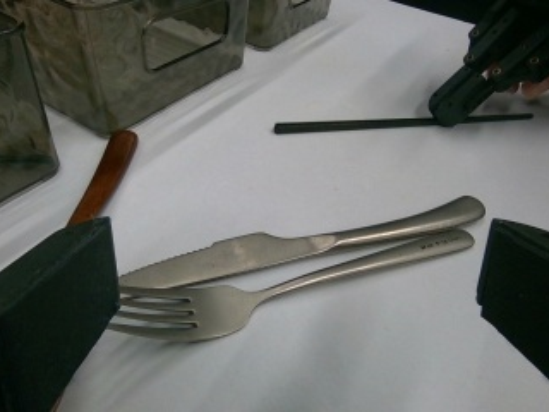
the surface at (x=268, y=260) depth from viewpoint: 0.178 m
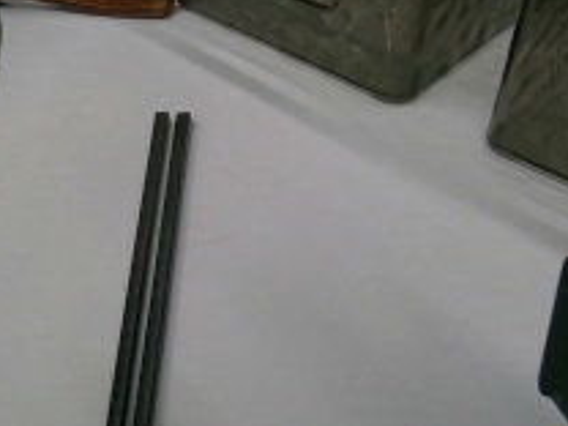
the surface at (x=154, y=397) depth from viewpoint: 0.162 m
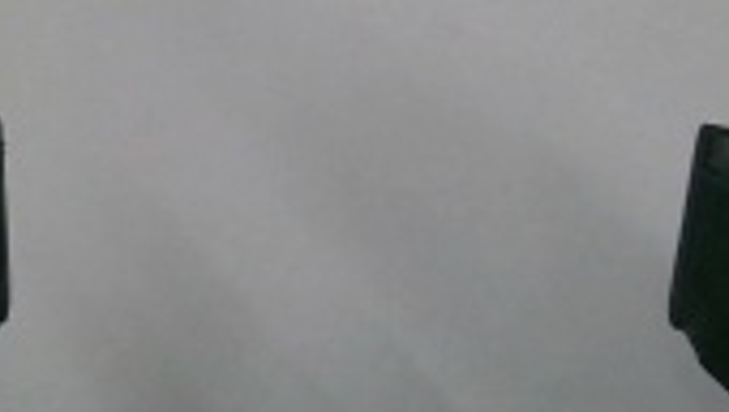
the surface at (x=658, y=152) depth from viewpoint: 0.160 m
